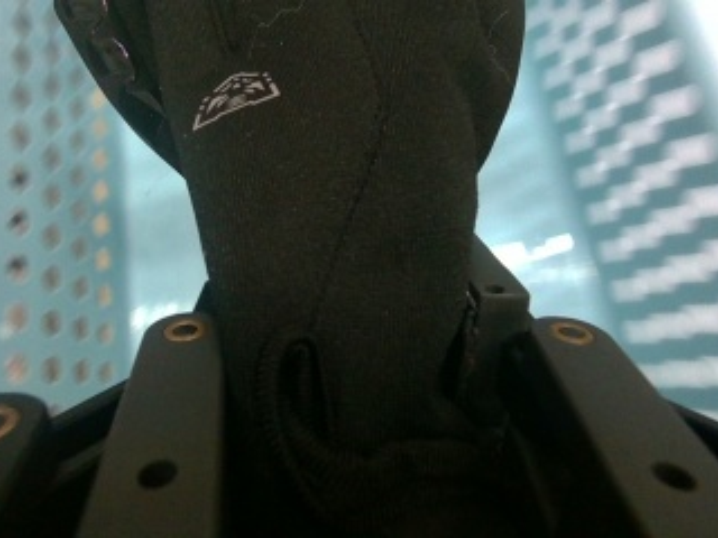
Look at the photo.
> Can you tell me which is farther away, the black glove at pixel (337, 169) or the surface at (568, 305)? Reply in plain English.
Between the black glove at pixel (337, 169) and the surface at (568, 305), the greater distance from the camera belongs to the surface at (568, 305).
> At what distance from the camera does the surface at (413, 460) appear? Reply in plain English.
The camera sees the surface at (413, 460) at a depth of 7.4 cm.
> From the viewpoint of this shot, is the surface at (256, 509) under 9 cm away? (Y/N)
Y
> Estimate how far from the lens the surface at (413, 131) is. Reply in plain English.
The surface at (413, 131) has a depth from the camera of 7.8 cm.
